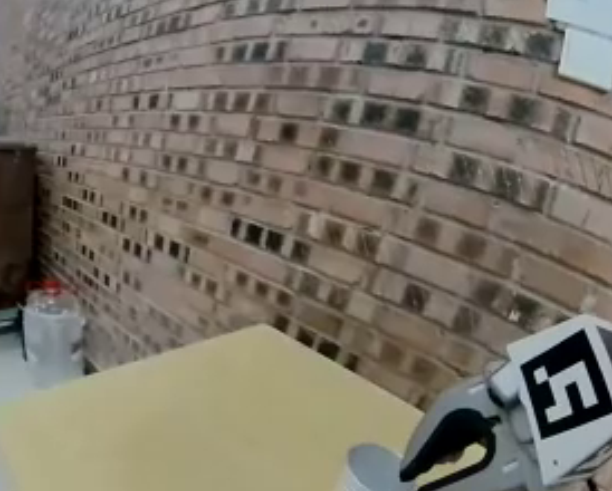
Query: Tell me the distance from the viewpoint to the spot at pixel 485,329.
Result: approximately 56.3 centimetres
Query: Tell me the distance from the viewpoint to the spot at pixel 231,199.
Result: approximately 84.7 centimetres
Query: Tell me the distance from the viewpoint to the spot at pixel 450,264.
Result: approximately 59.9 centimetres
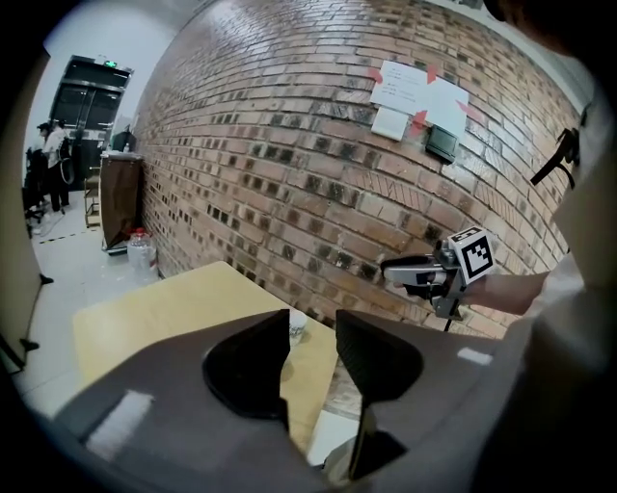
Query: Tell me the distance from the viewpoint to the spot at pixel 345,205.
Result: approximately 40.4 centimetres
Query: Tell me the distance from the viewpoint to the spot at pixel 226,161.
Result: approximately 51.8 centimetres
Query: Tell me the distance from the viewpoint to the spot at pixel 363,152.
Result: approximately 35.6 centimetres
